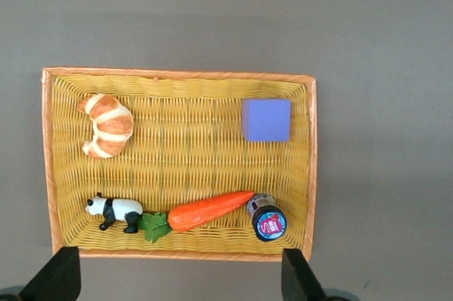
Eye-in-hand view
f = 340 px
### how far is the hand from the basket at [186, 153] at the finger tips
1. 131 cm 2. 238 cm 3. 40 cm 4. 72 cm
3

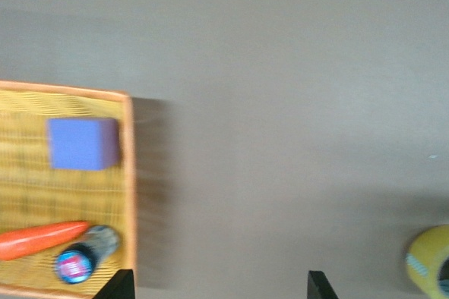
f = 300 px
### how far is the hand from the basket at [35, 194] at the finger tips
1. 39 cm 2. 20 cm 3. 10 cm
1

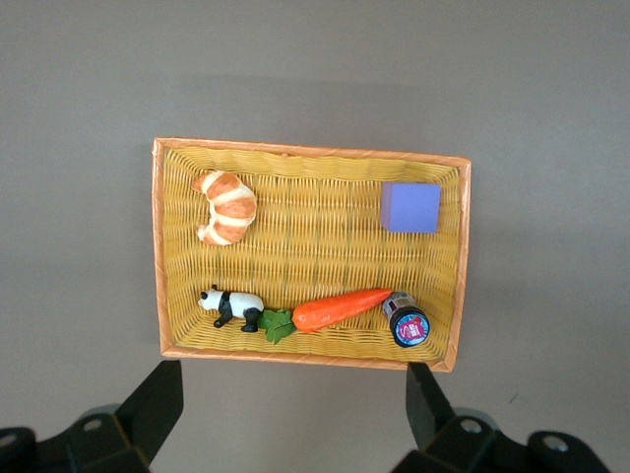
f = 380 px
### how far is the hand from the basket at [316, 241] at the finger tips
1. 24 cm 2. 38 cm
2

